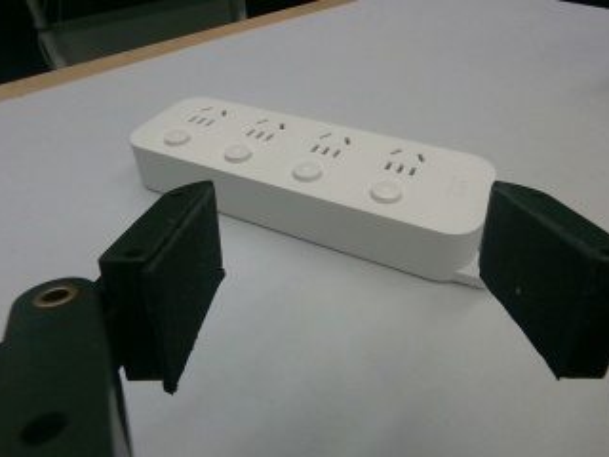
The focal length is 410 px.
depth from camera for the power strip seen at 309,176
208 millimeters
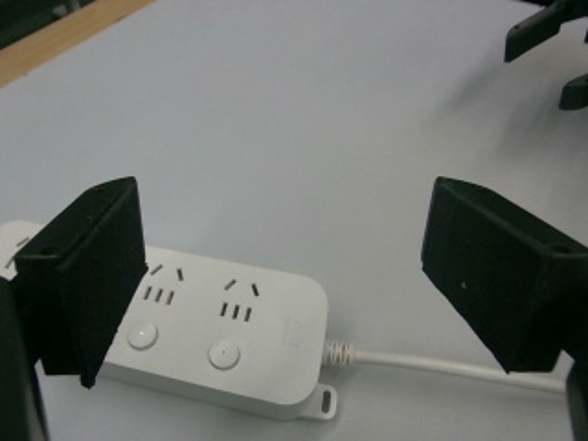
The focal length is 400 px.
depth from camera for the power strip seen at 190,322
200 millimeters
